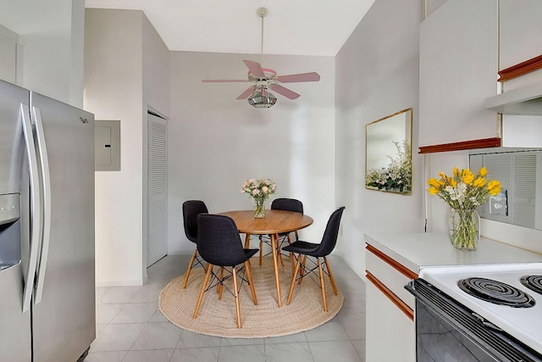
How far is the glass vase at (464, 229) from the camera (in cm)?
132.1
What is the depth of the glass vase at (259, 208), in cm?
305.1
